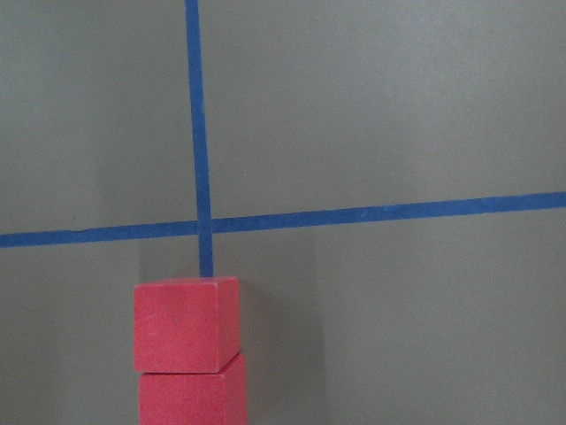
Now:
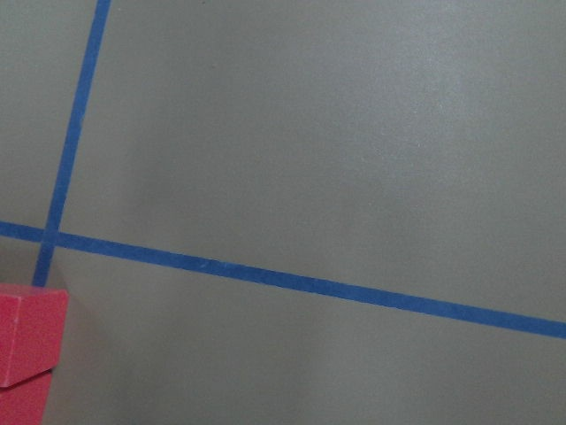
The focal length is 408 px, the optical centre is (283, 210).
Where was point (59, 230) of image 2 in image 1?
[212, 217]
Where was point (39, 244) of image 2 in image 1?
[197, 236]
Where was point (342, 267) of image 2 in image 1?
[508, 180]
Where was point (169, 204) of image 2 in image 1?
[311, 164]
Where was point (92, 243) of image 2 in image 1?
[247, 221]
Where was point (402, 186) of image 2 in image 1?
[548, 82]
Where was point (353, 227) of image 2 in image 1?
[508, 138]
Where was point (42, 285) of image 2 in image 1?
[211, 274]
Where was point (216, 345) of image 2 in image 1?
[399, 289]
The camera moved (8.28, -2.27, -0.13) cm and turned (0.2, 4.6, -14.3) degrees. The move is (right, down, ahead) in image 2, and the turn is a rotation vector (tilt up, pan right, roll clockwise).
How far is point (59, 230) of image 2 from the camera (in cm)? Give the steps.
In image 1: (212, 217)
Lens distortion: small
Without the rotation = (212, 217) rotated by (-0.2, -4.6, 14.3) degrees = (178, 196)
Parallax in x = 178 - 59 = 119 px
Pixels from centre = 178 - 283 = -105 px
Depth = (focal length * move right - pixels from centre * move ahead) / parallax = (408 * 8.28 - (-105) * (-0.13)) / 119 = (3378.24 - 13.65) / 119 = 3364.59 / 119 = 28.3 cm
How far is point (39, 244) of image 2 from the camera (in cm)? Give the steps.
In image 1: (197, 236)
Lens distortion: small
Without the rotation = (197, 236) rotated by (-0.2, -4.6, 14.3) degrees = (158, 211)
Parallax in x = 158 - 39 = 119 px
Pixels from centre = 158 - 283 = -125 px
Depth = (focal length * move right - pixels from centre * move ahead) / parallax = (408 * 8.28 - (-125) * (-0.13)) / 119 = (3378.24 - 16.25) / 119 = 3361.99 / 119 = 28.3 cm
